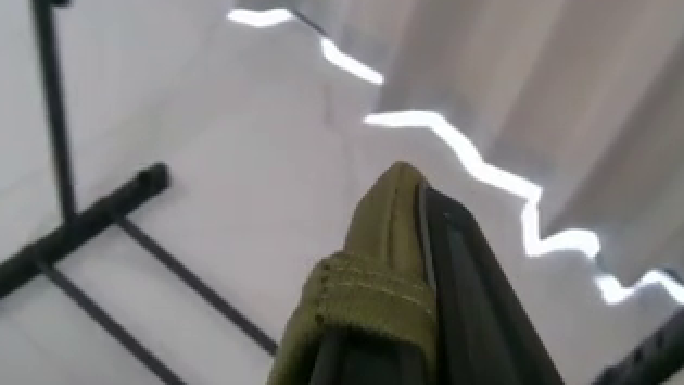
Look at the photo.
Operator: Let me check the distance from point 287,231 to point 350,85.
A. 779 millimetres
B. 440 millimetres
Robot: B
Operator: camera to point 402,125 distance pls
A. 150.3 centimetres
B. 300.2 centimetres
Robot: A
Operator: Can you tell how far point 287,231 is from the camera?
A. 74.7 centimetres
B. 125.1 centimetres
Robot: B
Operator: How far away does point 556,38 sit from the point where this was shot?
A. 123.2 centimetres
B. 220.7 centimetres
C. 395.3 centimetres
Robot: A
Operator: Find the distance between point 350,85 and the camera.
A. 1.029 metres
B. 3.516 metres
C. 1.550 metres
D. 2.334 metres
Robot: C
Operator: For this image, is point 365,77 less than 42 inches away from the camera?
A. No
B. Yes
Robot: A
